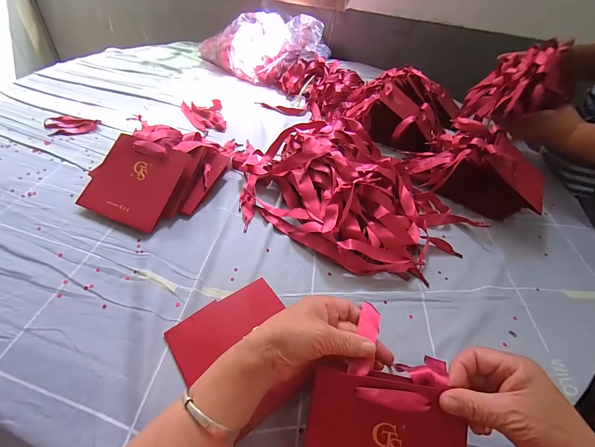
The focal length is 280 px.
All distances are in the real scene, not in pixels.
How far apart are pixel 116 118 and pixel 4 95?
31.9 cm

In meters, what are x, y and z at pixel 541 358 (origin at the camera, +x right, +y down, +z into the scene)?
(0.320, 0.177, 0.391)

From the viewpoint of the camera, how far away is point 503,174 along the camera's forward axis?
53.8 cm

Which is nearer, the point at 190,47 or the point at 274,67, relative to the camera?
the point at 274,67

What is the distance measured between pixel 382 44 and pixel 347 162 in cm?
110.7

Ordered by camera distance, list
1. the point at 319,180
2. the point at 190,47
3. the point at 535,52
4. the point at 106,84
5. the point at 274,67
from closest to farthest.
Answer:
the point at 319,180 → the point at 535,52 → the point at 106,84 → the point at 274,67 → the point at 190,47

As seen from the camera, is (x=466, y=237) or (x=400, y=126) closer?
(x=466, y=237)

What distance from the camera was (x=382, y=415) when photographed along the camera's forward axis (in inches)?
10.12

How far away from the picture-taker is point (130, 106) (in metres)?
0.72

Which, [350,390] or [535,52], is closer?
[350,390]

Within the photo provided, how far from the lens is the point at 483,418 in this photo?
0.24 metres

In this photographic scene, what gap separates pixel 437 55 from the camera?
1.24m

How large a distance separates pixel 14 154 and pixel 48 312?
40.4 centimetres

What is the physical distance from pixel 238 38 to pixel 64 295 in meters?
0.90

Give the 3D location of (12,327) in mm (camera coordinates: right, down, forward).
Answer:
(-331, 120, 319)

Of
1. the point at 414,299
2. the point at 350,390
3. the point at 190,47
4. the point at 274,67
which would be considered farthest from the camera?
the point at 190,47

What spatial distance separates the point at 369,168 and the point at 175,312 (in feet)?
1.28

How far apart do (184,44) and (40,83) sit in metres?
0.58

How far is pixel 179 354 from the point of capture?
1.056ft

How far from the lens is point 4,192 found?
18.00 inches

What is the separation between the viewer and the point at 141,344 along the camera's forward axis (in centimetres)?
32.3

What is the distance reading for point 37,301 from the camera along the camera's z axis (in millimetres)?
343

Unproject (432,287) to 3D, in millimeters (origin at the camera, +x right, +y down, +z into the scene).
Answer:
(205, 97, 445)
